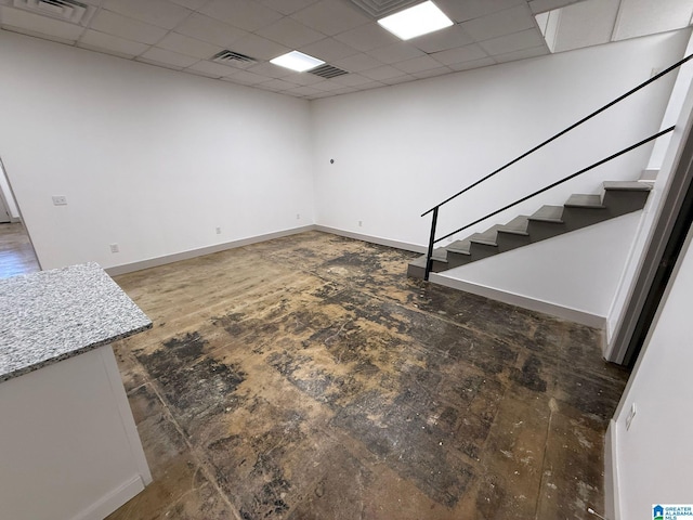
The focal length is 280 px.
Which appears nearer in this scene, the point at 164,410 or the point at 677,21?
the point at 164,410

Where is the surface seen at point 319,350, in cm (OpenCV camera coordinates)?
(-25, 85, 262)

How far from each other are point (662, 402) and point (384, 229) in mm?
4887

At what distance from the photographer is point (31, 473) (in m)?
1.12

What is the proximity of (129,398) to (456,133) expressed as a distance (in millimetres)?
5182

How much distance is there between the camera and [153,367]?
2406mm

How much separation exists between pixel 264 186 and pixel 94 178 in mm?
2738

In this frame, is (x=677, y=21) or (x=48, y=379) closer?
(x=48, y=379)

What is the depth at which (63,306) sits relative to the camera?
1.39 meters

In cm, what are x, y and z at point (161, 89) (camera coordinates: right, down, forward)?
(-281, -260, 426)

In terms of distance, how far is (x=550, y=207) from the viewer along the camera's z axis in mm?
3650

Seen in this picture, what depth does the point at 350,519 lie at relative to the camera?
1.36m

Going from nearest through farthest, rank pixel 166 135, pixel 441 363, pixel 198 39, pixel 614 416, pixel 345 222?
pixel 614 416 < pixel 441 363 < pixel 198 39 < pixel 166 135 < pixel 345 222

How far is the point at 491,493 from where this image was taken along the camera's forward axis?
147 centimetres

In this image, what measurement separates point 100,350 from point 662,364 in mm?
2505

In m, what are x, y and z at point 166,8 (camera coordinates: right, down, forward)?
(-1.62, -2.26, 2.51)

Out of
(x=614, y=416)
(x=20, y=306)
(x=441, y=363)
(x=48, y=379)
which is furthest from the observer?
(x=441, y=363)

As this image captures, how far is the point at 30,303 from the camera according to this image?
1391mm

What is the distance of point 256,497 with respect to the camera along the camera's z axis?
1.46 m

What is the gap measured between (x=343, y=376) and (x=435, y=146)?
411 cm

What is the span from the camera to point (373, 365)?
242 cm

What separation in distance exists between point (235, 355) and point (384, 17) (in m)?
3.43

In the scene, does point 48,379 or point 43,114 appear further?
point 43,114
